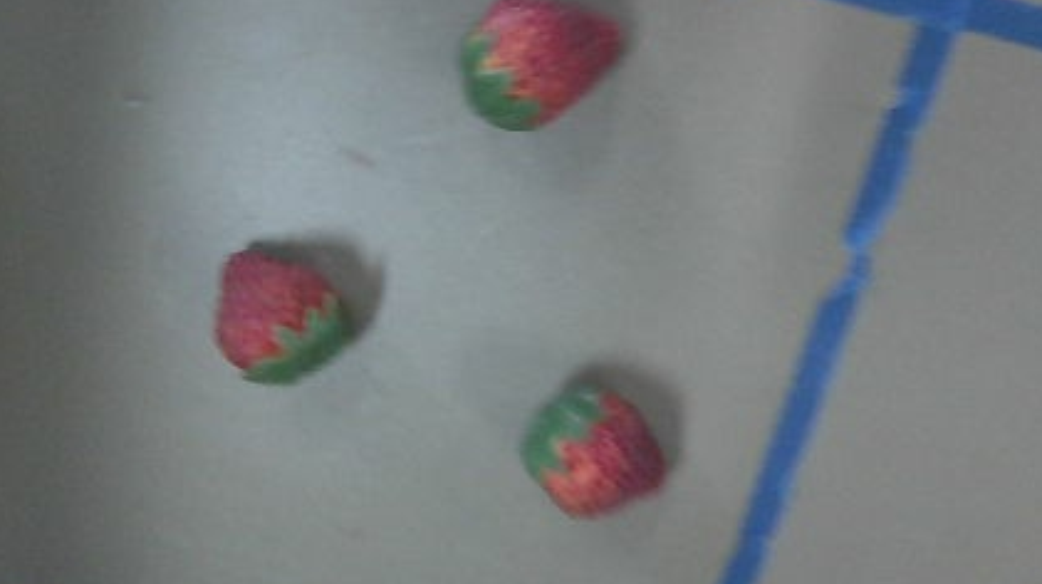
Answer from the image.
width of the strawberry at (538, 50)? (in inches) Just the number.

1.3

